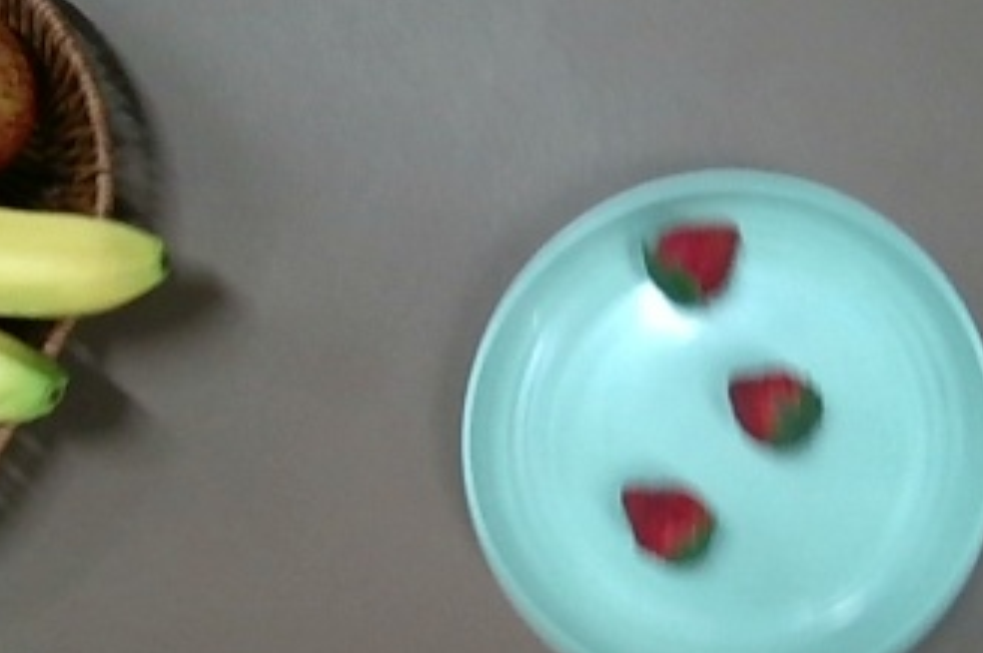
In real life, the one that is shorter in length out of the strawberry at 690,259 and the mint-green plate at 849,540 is the strawberry.
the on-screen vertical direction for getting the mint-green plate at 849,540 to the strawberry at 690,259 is up
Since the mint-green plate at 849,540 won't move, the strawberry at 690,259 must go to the right in the image to meet it.
